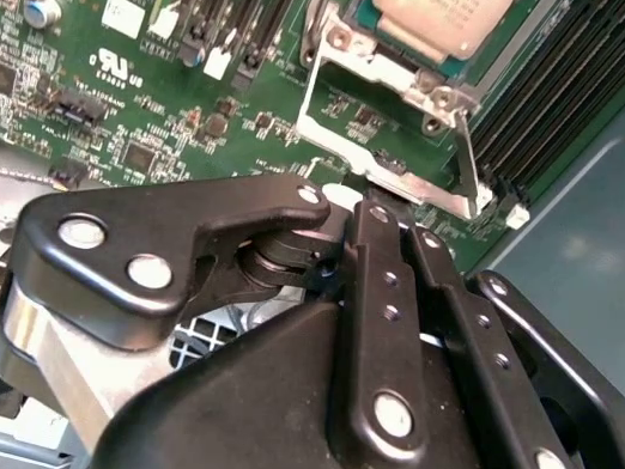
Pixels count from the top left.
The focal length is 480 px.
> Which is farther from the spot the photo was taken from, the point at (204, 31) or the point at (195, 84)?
The point at (195, 84)
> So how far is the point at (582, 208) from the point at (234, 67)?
0.147 m
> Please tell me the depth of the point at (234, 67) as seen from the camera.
0.166 m
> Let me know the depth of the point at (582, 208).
0.186 m
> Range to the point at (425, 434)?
0.063 m
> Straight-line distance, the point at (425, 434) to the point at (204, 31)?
0.146 m
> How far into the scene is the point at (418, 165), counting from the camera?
0.201 m
